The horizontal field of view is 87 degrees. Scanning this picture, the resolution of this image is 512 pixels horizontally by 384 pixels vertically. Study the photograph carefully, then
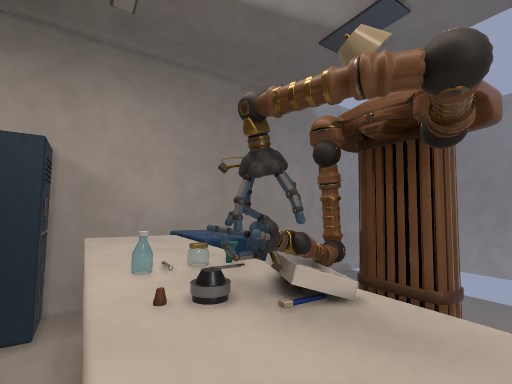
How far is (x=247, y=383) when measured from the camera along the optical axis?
363 millimetres

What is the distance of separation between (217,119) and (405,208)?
348.7 centimetres

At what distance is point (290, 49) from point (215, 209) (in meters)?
2.40

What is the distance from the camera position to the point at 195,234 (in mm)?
2341

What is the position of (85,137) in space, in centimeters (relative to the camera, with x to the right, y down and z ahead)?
(-201.4, -64.4, 318.5)

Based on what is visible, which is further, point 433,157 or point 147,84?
point 147,84

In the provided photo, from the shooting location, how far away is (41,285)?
2.74 metres

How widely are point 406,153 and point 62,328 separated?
130.75 inches

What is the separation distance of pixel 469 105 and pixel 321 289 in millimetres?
547

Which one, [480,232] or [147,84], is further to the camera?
[480,232]

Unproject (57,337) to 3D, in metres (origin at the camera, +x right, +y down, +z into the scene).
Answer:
(-1.819, 1.333, 2.471)

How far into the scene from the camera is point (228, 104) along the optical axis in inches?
166.76

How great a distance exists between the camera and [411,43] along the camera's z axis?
330.0cm

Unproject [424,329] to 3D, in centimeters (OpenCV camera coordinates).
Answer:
(33.7, 27.5, 53.9)

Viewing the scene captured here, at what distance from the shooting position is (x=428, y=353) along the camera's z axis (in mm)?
447

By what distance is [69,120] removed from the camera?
3.11 meters

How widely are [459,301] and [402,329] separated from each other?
2.029 feet

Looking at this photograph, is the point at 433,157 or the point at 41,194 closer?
the point at 433,157

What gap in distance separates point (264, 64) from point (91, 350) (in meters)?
3.98

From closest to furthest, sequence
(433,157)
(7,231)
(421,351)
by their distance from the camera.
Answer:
(421,351) < (433,157) < (7,231)

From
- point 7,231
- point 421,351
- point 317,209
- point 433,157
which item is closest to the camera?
point 421,351

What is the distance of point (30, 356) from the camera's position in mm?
2149

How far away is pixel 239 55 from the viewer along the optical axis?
3605mm
